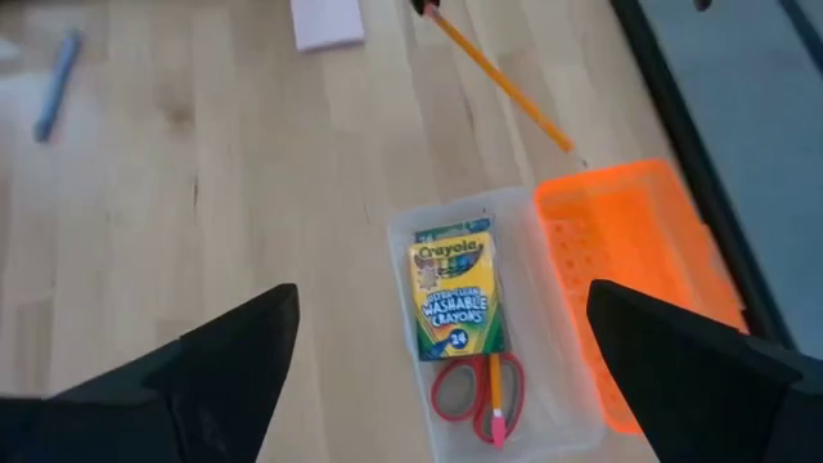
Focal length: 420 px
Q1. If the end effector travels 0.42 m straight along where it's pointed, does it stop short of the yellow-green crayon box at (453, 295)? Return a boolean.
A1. false

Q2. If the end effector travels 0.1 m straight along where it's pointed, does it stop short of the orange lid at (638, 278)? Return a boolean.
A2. true

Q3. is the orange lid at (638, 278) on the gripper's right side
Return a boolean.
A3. true

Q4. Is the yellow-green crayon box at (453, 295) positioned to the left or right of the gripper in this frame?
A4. My answer: right.

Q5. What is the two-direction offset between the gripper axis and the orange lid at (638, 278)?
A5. Go 0.200 m to the right and 0.119 m down.

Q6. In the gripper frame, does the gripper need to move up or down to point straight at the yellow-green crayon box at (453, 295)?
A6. Go down.

